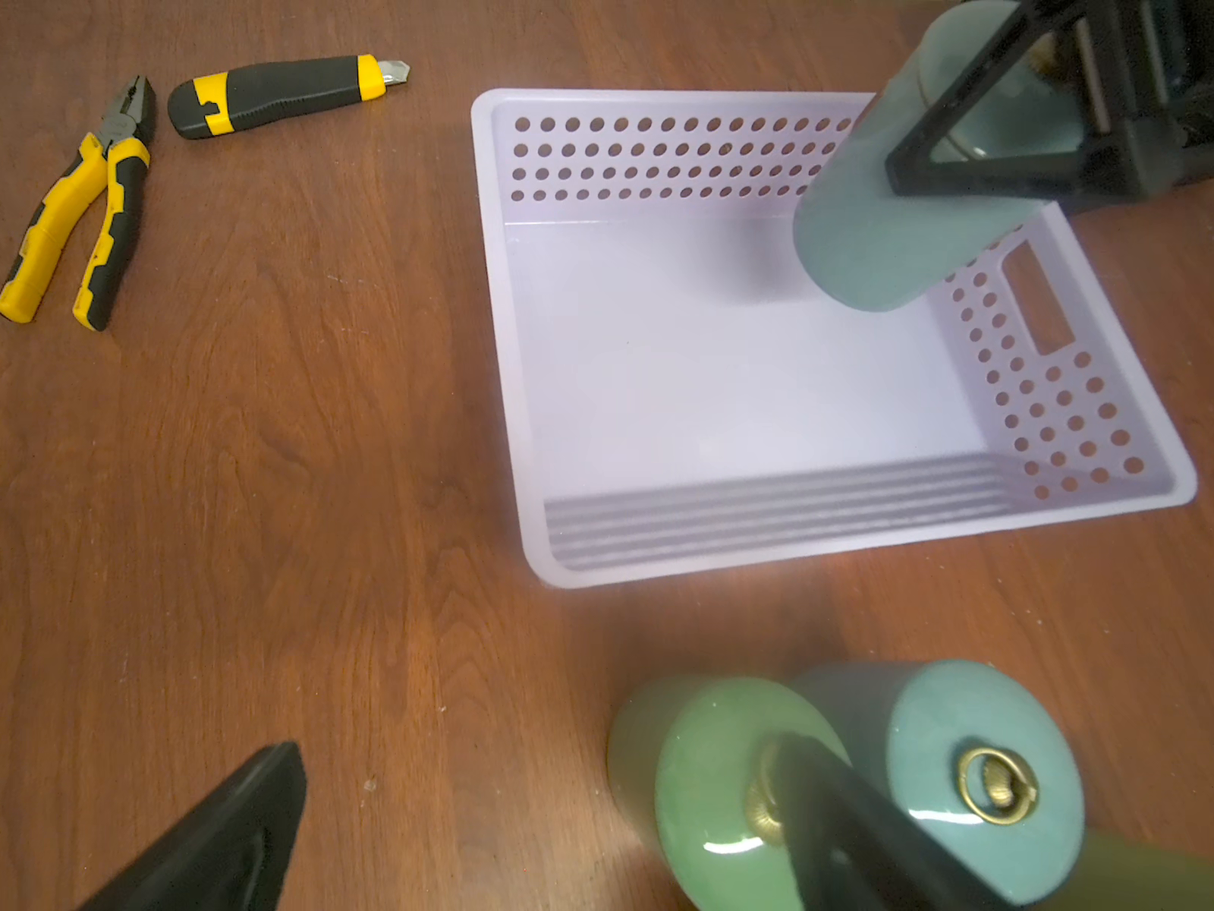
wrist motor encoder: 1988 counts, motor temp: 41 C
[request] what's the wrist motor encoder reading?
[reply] The wrist motor encoder reads 1988 counts.
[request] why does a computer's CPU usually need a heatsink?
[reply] It carries away the heat the CPU makes so it doesn't overheat.
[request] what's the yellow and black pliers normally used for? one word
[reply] Gripping
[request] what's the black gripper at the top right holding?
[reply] It's holding a pale blue-green cylindrical canister.
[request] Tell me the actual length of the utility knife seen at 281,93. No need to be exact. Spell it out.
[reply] sixteen centimetres
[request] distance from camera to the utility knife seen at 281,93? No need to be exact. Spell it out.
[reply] thirty-five centimetres
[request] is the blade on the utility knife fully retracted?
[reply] No, the tip is out.
